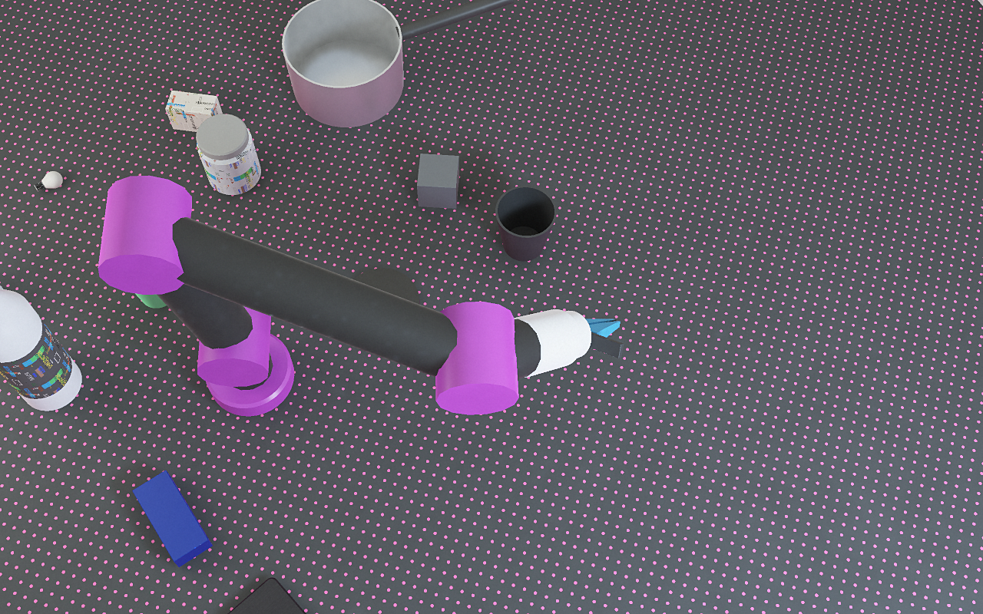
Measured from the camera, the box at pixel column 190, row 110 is 1.58 m away.
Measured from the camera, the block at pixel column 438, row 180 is 1.53 m away.
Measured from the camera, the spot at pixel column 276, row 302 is 1.11 m away.
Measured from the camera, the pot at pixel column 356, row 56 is 1.69 m away.
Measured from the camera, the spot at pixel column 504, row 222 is 1.52 m away.
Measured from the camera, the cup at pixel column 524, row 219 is 1.54 m away.
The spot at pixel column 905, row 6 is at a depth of 1.75 m.
